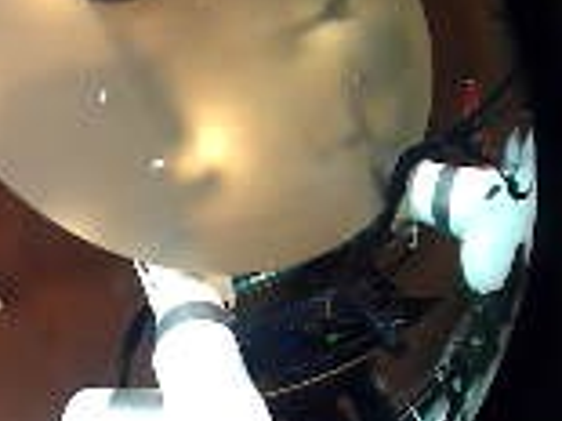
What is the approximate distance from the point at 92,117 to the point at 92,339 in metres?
1.274

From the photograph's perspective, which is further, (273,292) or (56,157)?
(273,292)

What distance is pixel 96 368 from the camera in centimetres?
113.2

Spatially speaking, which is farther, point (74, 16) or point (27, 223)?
point (27, 223)

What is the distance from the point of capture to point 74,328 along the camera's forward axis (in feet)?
3.368

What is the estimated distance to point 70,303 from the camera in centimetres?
98.8

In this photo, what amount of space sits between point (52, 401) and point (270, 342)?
1.528 meters

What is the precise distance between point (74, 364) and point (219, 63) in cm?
153.1

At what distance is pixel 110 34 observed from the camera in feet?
0.830

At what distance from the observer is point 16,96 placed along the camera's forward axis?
20.6 cm

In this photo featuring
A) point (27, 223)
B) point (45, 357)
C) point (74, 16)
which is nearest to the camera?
point (74, 16)

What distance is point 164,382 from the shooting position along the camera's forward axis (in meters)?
0.236

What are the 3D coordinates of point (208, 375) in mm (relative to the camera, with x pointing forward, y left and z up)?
(230, 42, -141)

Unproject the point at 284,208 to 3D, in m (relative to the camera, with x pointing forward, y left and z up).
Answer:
(0.400, -0.004, 0.002)

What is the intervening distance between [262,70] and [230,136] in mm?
93

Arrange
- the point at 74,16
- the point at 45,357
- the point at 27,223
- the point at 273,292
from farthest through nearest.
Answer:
the point at 45,357 → the point at 27,223 → the point at 273,292 → the point at 74,16

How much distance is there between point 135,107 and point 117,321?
1180 mm

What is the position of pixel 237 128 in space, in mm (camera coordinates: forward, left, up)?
(348, 47, 97)

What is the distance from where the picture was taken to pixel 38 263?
874 millimetres

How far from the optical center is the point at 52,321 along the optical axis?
3.175ft

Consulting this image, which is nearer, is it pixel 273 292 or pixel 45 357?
pixel 273 292

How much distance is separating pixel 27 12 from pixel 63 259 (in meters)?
1.083

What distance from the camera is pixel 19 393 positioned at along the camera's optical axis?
984 millimetres
